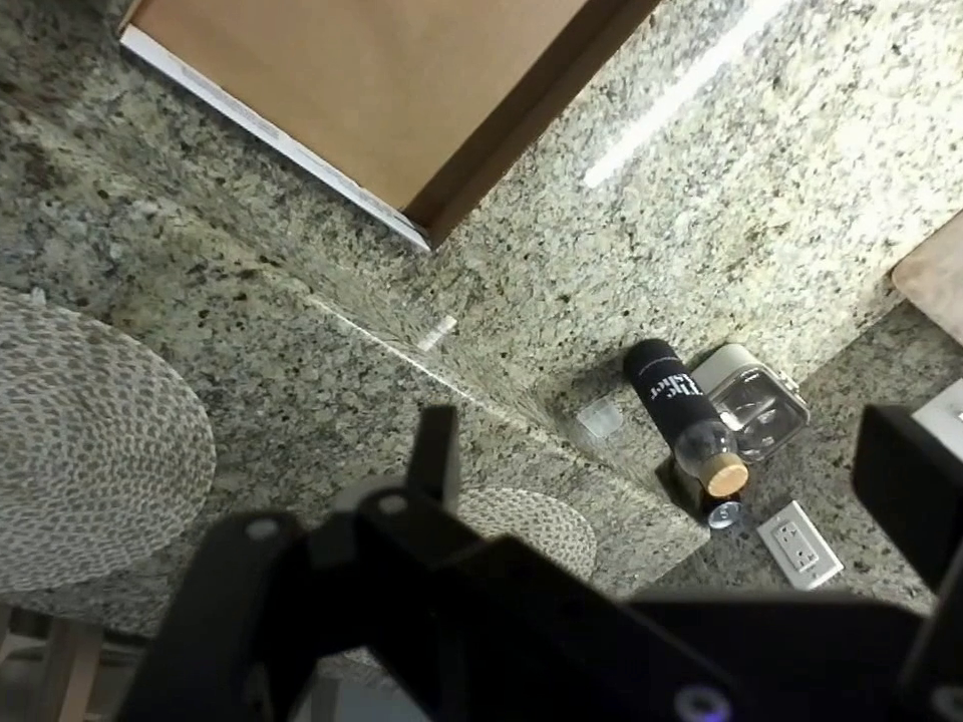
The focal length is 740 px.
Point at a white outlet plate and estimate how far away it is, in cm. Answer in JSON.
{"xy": [798, 546], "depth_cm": 100.8}
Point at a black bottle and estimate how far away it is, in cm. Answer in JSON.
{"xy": [671, 392], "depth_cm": 89.6}
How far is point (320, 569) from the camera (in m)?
0.110
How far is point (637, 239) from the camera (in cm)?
86.5
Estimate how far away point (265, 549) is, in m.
0.103
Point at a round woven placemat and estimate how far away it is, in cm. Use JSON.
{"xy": [28, 442], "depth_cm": 66.6}
